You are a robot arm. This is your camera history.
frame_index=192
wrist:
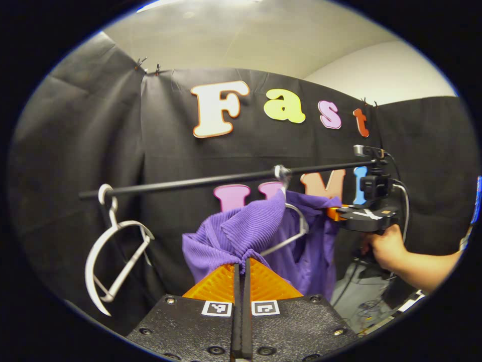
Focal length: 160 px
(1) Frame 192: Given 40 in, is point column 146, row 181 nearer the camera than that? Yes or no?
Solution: yes
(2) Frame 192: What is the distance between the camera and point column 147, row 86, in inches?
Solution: approximately 22.1 in
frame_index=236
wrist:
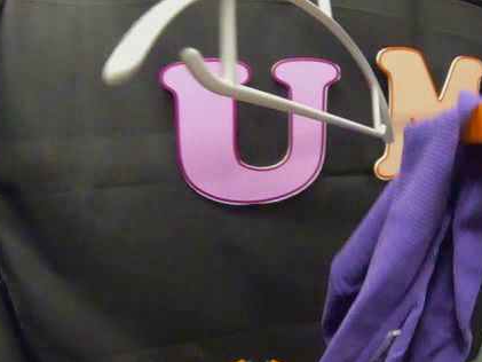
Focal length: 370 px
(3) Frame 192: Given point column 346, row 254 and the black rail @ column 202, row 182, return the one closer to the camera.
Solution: the black rail @ column 202, row 182
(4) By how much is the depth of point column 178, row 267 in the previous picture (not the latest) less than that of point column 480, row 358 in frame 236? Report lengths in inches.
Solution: 22.9 in
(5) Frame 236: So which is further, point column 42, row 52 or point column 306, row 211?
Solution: point column 306, row 211
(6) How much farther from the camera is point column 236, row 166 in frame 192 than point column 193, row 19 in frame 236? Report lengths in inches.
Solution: 3.8 in
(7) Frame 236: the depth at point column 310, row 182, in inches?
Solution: approximately 26.3 in
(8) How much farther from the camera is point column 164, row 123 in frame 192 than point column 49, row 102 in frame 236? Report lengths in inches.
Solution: 3.0 in
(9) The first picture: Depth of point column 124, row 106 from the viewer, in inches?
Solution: approximately 16.7 in
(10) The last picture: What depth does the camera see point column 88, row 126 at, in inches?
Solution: approximately 21.2 in
